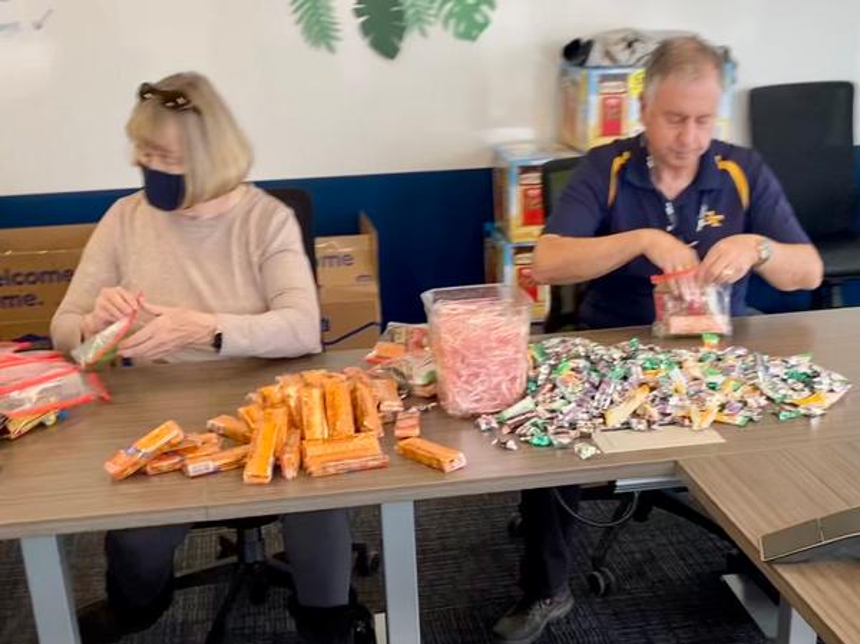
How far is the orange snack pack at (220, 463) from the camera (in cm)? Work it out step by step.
Endpoints: (183, 470), (248, 454)
Real span ≈ 9.4 cm
Apparent span = sqrt((248 - 183)^2 + (470 - 454)^2) = 67 px
Focal length ≈ 920 px
Distance from the camera = focal length * real span / apparent span = 920 * 9.4 / 67 = 129.1 cm
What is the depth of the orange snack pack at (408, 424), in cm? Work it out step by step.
Endpoints: (407, 410), (407, 438)
Real span ≈ 4.2 cm
Apparent span = 438 - 410 = 28 px
Distance from the camera = focal length * real span / apparent span = 920 * 4.2 / 28 = 138.0 cm
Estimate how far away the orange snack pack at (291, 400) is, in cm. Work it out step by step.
Endpoints: (285, 374), (300, 427)
Real span ≈ 8.5 cm
Apparent span = sqrt((300 - 285)^2 + (427 - 374)^2) = 55 px
Distance from the camera = focal length * real span / apparent span = 920 * 8.5 / 55 = 142.2 cm
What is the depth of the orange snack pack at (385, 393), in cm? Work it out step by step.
Endpoints: (382, 378), (393, 412)
Real span ≈ 5.8 cm
Apparent span = sqrt((393 - 382)^2 + (412 - 378)^2) = 36 px
Distance from the camera = focal length * real span / apparent span = 920 * 5.8 / 36 = 148.2 cm
